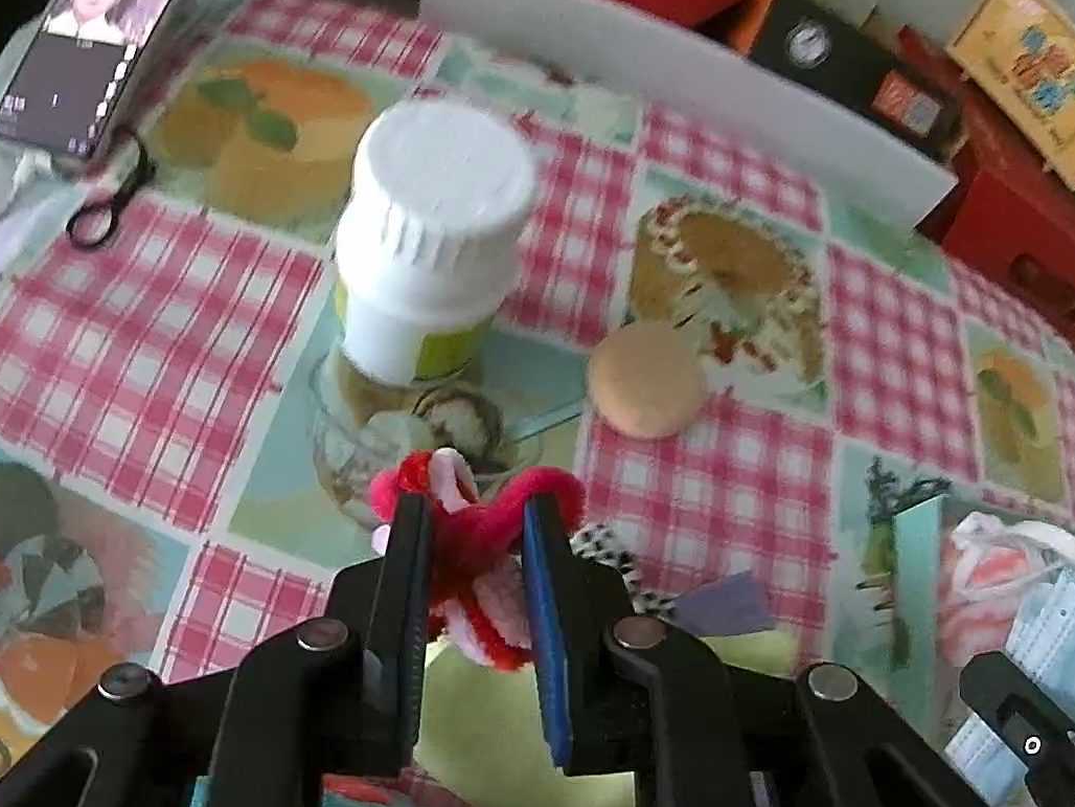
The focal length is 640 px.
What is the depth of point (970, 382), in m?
0.30
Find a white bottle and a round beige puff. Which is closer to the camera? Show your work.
White bottle: pixel (429, 247), depth ≈ 16.0 cm
Round beige puff: pixel (643, 378), depth ≈ 24.2 cm
Depths: 16.0 < 24.2
Answer: white bottle
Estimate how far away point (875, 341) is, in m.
0.30
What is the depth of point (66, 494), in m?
0.19
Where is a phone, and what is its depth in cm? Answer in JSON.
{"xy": [107, 37], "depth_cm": 25.4}
